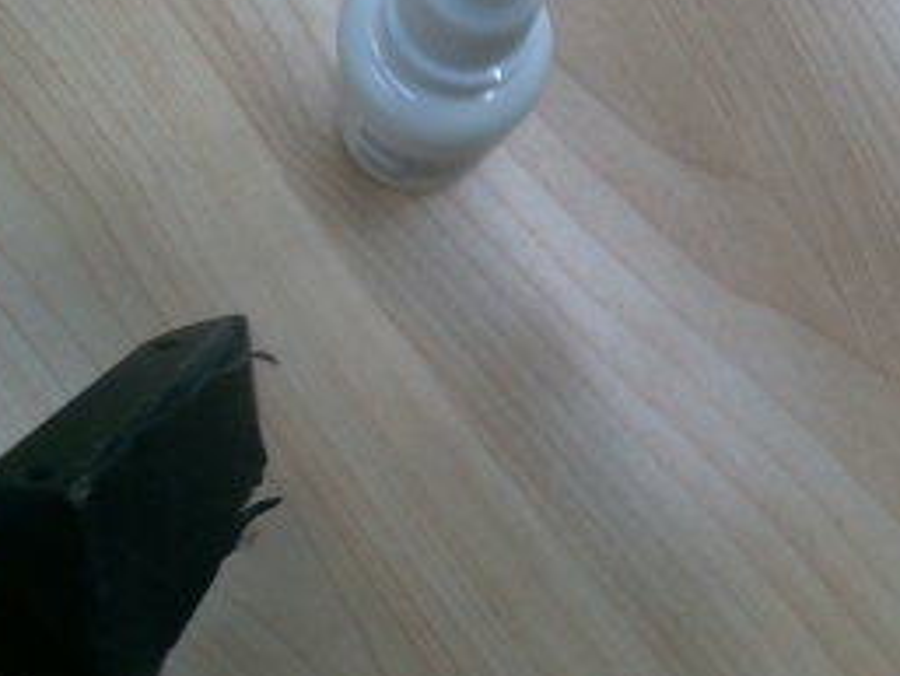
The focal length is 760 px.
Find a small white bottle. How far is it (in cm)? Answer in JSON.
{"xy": [442, 43], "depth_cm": 9.4}
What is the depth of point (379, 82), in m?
0.102
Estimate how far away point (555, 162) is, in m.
0.159
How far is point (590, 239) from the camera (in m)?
0.161
